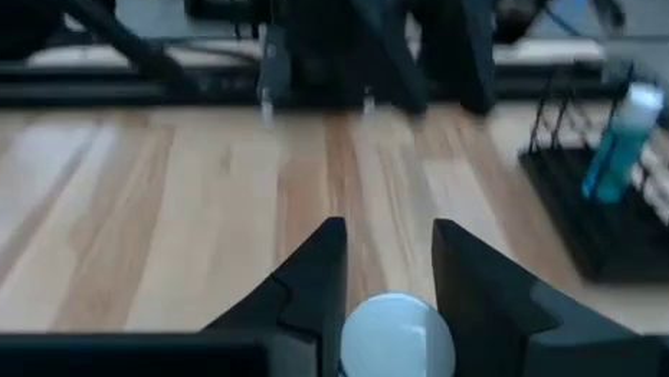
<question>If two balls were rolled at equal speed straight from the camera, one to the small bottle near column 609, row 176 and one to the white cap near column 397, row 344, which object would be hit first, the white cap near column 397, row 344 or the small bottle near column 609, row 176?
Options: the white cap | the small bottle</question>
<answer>the white cap</answer>
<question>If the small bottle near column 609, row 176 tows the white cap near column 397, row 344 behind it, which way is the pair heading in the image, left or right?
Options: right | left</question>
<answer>right</answer>
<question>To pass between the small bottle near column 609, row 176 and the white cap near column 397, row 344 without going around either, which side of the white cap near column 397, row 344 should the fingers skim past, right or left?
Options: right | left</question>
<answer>right</answer>
